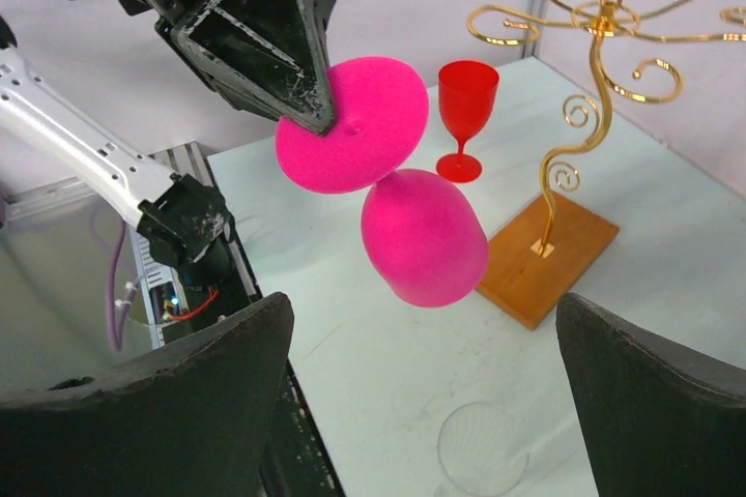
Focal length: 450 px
What distance along the pointing axis separates the jaws from the pink bowl seen at (425, 242)?
Roughly 93 millimetres ahead of the tips.
